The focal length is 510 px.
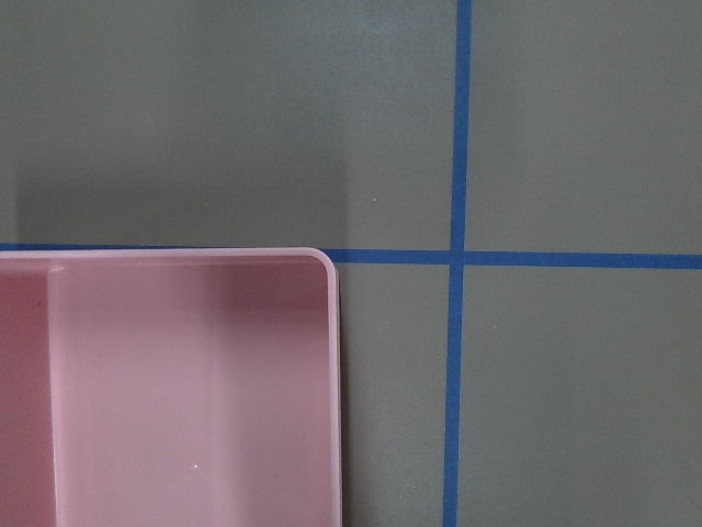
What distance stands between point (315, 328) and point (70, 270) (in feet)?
0.63

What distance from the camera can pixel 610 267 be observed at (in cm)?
35.8

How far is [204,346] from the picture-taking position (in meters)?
0.38

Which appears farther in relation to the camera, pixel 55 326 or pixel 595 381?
pixel 55 326

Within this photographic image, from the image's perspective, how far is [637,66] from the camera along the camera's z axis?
35.2 cm

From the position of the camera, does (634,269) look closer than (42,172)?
Yes

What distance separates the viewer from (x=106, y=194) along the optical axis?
38.6cm

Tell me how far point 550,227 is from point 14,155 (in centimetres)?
40.7

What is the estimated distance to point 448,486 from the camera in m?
0.37

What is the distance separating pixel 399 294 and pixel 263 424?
140mm

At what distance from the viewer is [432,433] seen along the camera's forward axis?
0.37m

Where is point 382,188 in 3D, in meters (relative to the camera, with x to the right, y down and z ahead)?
(0.022, -0.054, 0.369)

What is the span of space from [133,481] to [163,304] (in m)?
0.14

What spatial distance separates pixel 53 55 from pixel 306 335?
288 mm

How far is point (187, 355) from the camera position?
38.2 cm

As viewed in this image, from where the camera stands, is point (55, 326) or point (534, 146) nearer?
point (534, 146)

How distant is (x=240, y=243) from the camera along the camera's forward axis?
1.243 feet

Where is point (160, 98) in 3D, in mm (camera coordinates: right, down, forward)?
(-144, -123, 380)

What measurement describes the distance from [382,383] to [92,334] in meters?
0.22

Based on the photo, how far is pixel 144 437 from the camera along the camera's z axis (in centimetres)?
38.6

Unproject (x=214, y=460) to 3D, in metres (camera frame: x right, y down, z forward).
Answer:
(-0.104, 0.150, 0.382)
